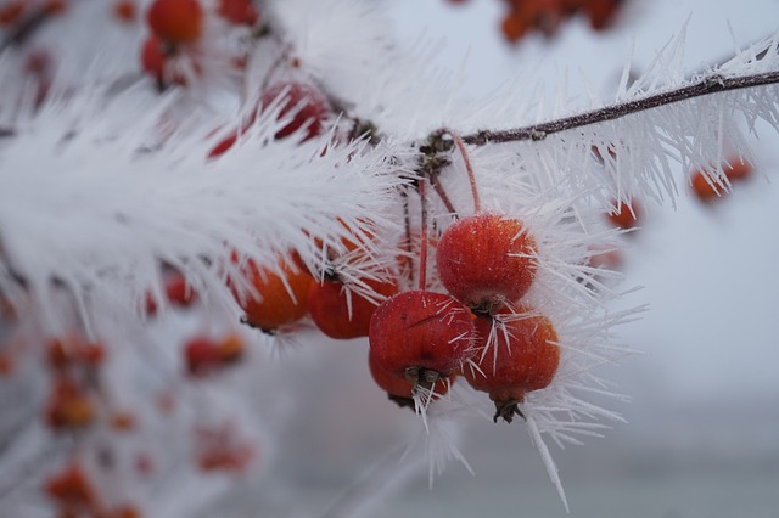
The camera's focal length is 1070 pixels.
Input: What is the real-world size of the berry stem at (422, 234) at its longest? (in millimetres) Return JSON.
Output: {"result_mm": 19}
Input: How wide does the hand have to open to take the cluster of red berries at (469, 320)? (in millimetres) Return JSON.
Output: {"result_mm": 33}
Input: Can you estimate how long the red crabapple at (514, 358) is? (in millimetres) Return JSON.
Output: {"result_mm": 19}
